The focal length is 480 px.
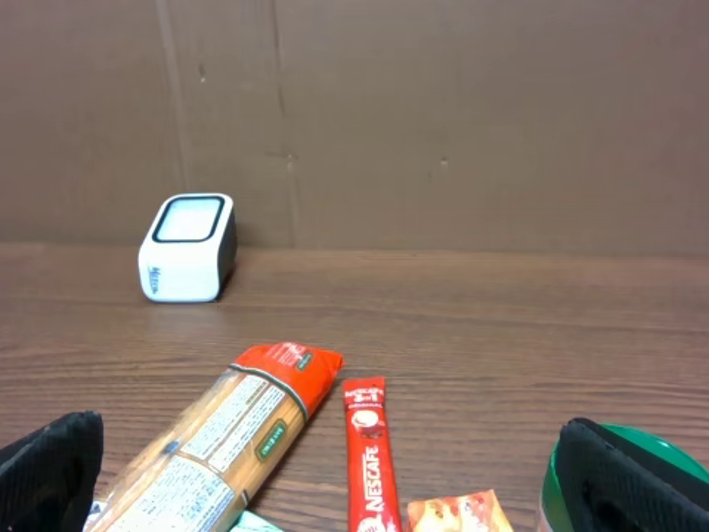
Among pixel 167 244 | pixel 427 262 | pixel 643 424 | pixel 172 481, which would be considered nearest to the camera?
pixel 172 481

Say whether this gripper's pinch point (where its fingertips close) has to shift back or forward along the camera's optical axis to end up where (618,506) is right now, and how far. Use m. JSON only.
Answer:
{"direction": "back", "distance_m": 0.017}

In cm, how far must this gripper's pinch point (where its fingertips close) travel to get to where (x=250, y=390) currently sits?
24.5

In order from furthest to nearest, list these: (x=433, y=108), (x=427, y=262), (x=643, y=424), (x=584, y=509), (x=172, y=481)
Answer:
(x=427, y=262) > (x=433, y=108) > (x=643, y=424) > (x=172, y=481) > (x=584, y=509)

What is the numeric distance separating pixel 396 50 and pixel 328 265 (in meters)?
0.260

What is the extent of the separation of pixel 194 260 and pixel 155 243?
5.4cm

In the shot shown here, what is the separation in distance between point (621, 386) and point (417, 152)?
0.331 meters

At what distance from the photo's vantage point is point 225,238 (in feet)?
1.761

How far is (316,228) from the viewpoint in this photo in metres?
0.639

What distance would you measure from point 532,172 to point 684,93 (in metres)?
0.165

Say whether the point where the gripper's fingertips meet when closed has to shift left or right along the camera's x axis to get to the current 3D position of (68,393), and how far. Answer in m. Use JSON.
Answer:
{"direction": "left", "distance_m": 0.234}

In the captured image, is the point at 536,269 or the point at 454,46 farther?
the point at 536,269

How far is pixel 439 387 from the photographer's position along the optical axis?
38.5 centimetres

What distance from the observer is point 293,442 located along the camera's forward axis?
1.100 ft

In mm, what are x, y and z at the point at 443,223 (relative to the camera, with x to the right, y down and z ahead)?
(112, -53, 611)

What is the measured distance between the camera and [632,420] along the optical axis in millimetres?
348

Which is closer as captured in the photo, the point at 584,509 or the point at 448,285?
the point at 584,509

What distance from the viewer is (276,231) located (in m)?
0.649

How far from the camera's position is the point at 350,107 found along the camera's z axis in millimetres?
569

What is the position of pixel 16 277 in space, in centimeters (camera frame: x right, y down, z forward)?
(-44.1, 1.4, 59.9)

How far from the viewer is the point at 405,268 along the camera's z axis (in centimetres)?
58.3

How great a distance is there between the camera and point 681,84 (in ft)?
1.686

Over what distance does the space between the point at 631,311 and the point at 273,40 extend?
48.1 centimetres

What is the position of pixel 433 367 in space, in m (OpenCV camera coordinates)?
(0.066, 0.085, 0.409)

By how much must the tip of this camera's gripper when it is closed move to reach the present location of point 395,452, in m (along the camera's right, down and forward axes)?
(0.032, 0.092, 0.231)

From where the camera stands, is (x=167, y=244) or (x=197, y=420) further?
(x=167, y=244)

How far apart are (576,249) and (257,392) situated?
450 mm
